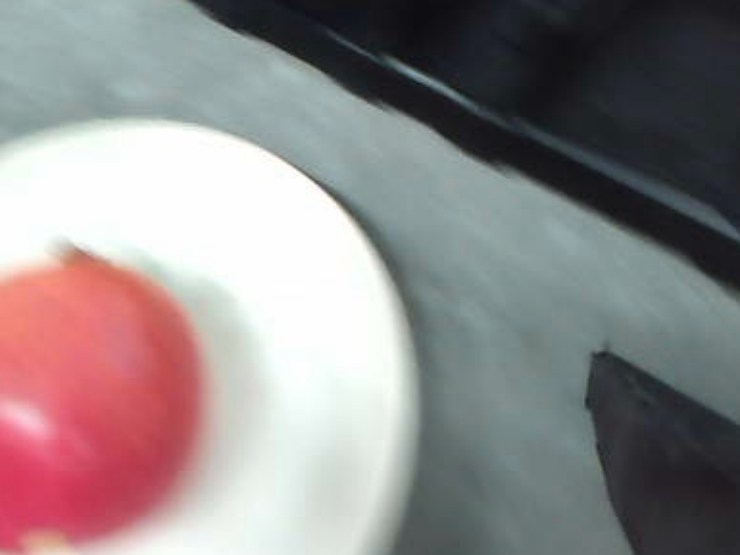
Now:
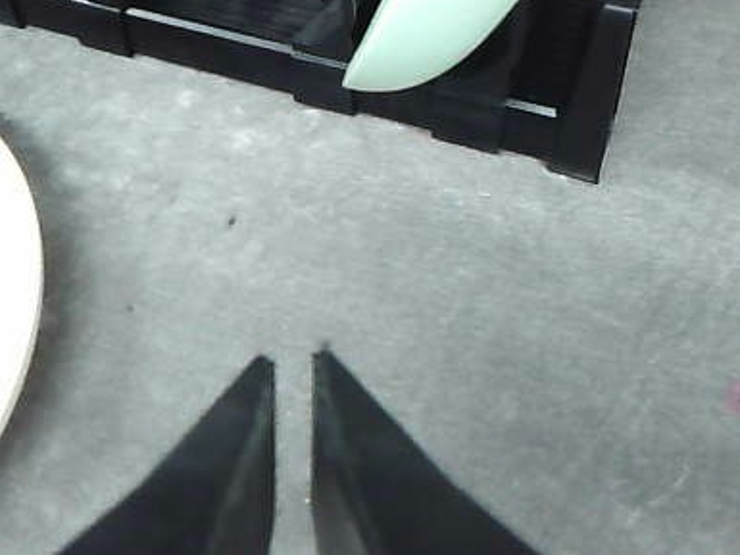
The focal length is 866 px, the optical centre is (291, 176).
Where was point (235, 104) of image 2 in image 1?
[624, 261]
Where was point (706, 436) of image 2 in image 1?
out of view
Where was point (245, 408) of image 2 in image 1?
on the gripper
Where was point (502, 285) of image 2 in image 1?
out of view
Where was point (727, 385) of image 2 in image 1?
out of view
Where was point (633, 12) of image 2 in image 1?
out of view
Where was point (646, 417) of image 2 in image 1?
out of view
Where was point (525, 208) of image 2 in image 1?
out of view
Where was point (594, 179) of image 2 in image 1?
out of view
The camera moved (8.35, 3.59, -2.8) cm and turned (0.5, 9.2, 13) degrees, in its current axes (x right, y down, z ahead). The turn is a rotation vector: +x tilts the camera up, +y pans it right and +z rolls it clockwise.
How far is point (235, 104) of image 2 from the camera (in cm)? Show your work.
In image 1: (624, 261)
Lens distortion: small
With the camera's turn undone = (624, 261) rotated by (-0.5, -9.2, -13) degrees = (484, 206)
Shift in x = 484 - 235 = 249 px
Pixels from centre = 484 - 291 = 193 px
Depth = (focal length × move right - pixels from centre × move ahead) / shift = (866 × 8.35 - 193 × (-2.8)) / 249 = (7231.1 - (-540.4)) / 249 = 7771.5 / 249 = 31.2 cm
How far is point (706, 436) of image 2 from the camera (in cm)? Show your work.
In image 1: out of view, so can't triangulate
Depth by eye ≈ 23.0 cm
